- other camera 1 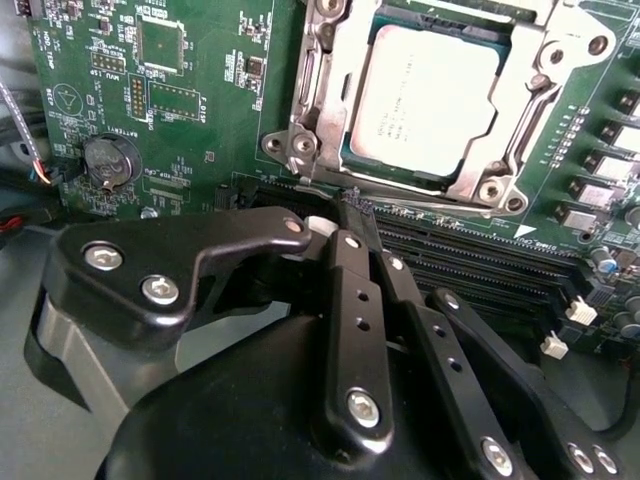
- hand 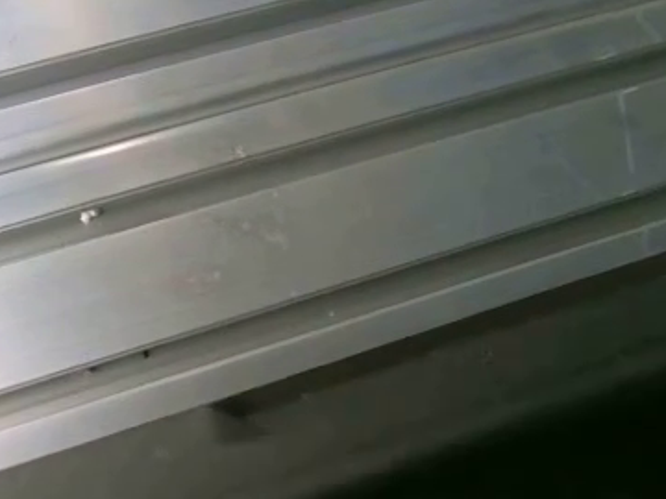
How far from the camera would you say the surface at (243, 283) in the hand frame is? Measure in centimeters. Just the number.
20.4

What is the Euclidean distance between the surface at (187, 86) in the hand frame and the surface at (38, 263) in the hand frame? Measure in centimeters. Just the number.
6.3

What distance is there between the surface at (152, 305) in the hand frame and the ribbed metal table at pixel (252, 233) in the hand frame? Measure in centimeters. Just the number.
3.4

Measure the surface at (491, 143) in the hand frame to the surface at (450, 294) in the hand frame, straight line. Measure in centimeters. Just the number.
4.6

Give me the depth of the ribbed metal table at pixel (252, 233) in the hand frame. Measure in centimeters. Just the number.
20.6

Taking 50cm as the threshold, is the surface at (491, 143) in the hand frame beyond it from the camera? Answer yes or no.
no

